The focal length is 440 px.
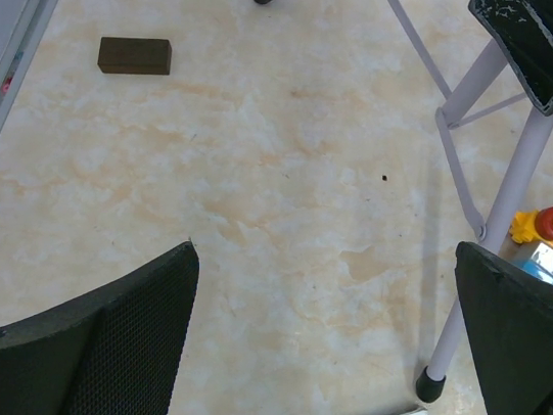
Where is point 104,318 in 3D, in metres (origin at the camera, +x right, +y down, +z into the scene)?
(-0.033, 0.022, 0.092)

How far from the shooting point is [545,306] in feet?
0.28

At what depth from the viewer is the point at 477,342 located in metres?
0.12

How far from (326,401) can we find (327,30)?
341 millimetres

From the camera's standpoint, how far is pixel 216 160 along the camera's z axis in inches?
15.56

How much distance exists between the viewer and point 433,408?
0.34 metres

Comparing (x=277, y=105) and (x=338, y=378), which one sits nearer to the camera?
(x=338, y=378)

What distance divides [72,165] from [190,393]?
21.2cm

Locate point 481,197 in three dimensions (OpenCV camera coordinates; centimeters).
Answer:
(18.9, -0.9, 38.6)

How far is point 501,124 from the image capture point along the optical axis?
40.7cm

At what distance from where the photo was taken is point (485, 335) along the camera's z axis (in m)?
0.12

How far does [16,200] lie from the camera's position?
1.261 feet

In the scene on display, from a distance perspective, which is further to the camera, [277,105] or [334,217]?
[277,105]

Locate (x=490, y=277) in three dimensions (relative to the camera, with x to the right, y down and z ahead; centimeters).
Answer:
(5.7, 1.9, 11.3)

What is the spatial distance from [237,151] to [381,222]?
0.14 meters

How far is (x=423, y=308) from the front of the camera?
35.8 centimetres

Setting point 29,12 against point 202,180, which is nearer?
point 202,180

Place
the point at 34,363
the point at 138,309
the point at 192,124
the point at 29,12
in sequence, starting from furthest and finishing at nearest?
the point at 29,12 → the point at 192,124 → the point at 138,309 → the point at 34,363

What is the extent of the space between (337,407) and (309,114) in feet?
0.82

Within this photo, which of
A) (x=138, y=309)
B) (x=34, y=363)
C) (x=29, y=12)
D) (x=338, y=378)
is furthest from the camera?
(x=29, y=12)

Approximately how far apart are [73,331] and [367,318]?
0.30 meters

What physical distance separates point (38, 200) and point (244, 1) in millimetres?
266

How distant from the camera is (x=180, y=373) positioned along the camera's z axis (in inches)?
13.61
